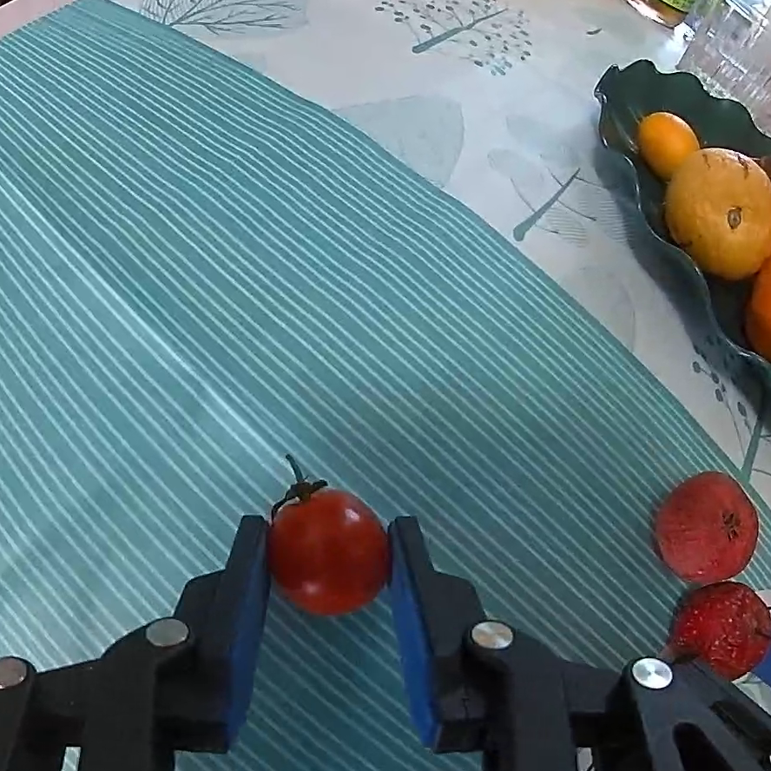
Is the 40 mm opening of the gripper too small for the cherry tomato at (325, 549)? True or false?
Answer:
False
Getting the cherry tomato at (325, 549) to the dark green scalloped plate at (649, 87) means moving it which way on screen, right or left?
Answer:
Right
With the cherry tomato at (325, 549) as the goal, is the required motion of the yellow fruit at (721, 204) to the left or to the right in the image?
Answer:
Left
